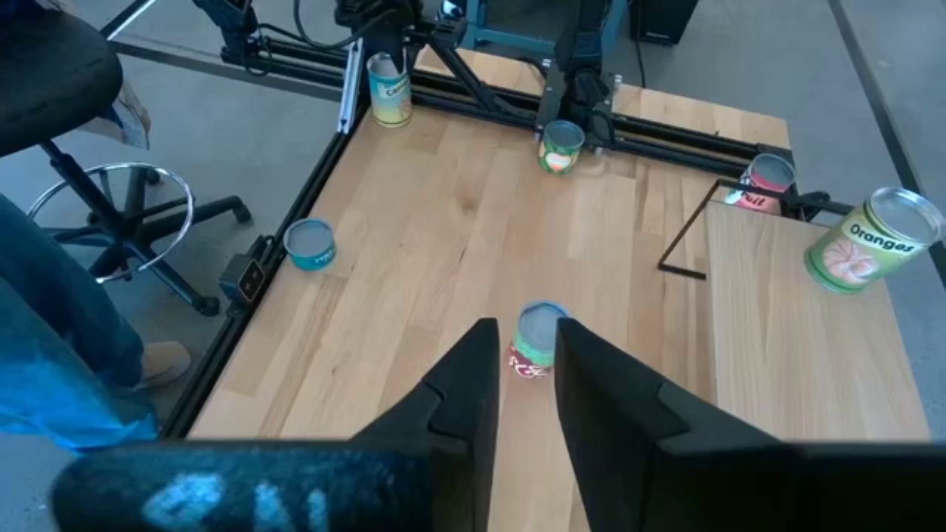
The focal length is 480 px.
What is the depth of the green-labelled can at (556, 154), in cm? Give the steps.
Real size ≈ 8.4 cm
Endpoints: (551, 172), (568, 122)
Size in the image = √((568 - 551)² + (172 - 122)²) = 53 px
Depth = focal length × real size / size in the image = 480 × 8.4 / 53 = 76.1 cm
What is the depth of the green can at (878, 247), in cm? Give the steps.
Real size ≈ 6.8 cm
Endpoints: (853, 211), (893, 269)
Size in the image = √((893 - 853)² + (269 - 211)²) = 70 px
Depth = focal length × real size / size in the image = 480 × 6.8 / 70 = 46.6 cm
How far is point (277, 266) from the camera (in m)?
0.64
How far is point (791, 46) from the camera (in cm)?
258.1
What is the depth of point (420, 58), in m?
0.90
